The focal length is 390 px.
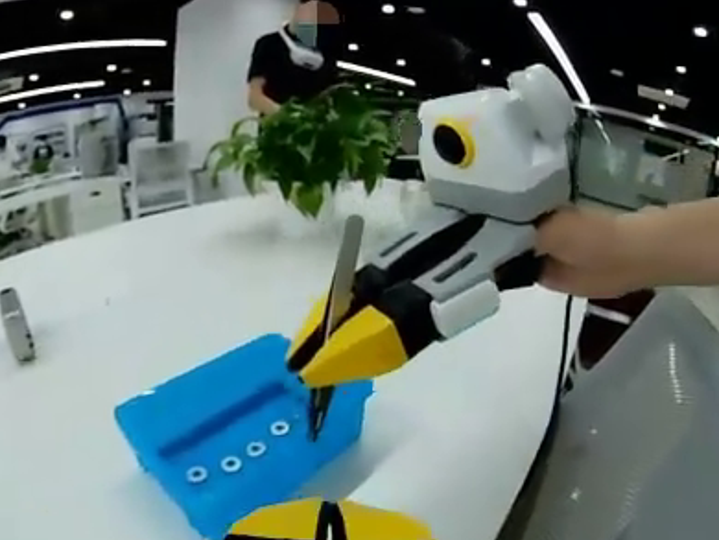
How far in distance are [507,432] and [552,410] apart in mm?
63

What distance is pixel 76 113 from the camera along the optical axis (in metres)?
3.810

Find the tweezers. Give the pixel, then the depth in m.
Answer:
[336, 282], 0.178 m

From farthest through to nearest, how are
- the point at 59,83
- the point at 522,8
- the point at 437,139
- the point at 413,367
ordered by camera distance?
the point at 59,83 → the point at 522,8 → the point at 413,367 → the point at 437,139

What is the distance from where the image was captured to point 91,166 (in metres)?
2.621

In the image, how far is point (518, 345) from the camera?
45.4 centimetres

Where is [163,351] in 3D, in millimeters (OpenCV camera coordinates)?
(-224, 89, 398)

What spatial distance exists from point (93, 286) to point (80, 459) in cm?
42.0

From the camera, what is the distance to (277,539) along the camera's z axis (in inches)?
2.83

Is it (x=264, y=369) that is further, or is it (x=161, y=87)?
(x=161, y=87)

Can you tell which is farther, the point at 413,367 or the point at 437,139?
the point at 413,367

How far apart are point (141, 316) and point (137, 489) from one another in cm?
30.6

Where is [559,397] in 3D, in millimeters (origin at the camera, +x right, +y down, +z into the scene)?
(211, 126, 353)

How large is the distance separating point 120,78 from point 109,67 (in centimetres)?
24.6

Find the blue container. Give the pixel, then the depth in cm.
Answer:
[279, 386], 34.8 cm

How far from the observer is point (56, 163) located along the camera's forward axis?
3707 mm

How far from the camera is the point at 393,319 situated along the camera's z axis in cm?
16.9

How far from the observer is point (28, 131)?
3410 mm

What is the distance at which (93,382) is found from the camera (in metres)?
0.327
